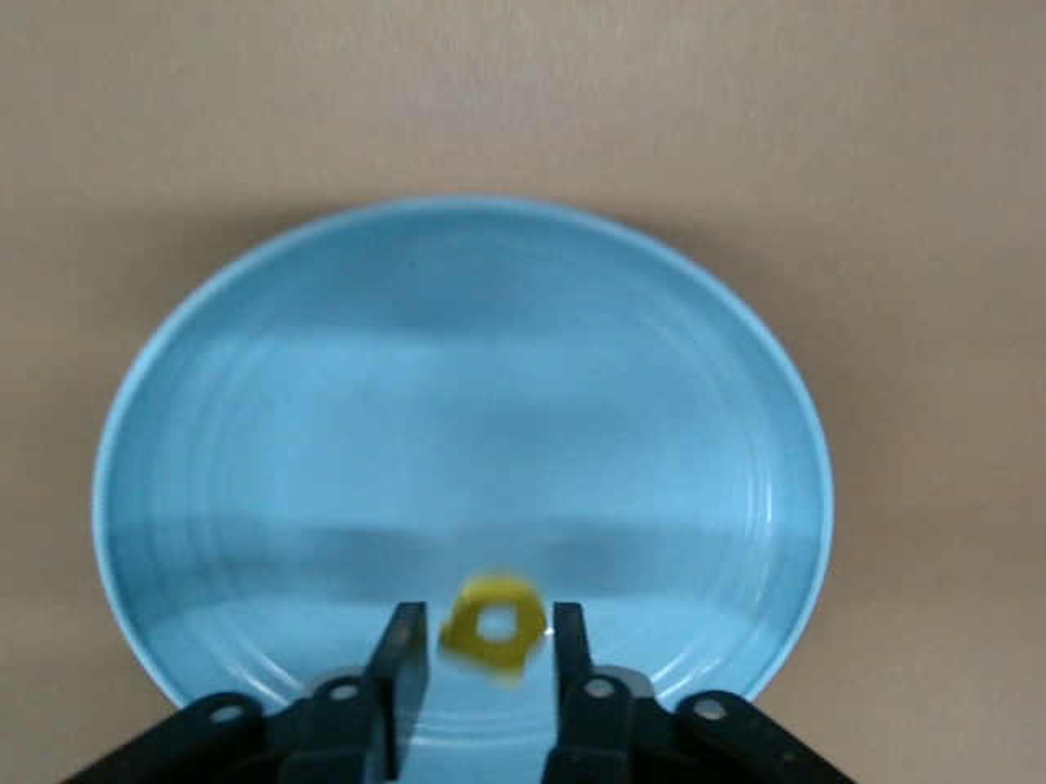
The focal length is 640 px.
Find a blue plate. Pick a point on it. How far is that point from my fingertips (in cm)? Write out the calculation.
Where the fingertips would meet: pixel (488, 638), depth ~ 16.4 cm
Blue plate: pixel (460, 410), depth ~ 17.9 cm
Forward = object depth - fingertip depth = 17.9 - 16.4 = 1.5 cm
Right of the fingertips ~ -0.9 cm
Down from the fingertips ~ -5.9 cm
Distance = sqrt(forward**2 + right**2 + down**2) = sqrt(1.5**2 + (-0.9)**2 + (-5.9)**2) = 6.2 cm
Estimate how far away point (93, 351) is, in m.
0.170
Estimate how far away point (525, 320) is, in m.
0.168
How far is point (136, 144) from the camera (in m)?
0.151
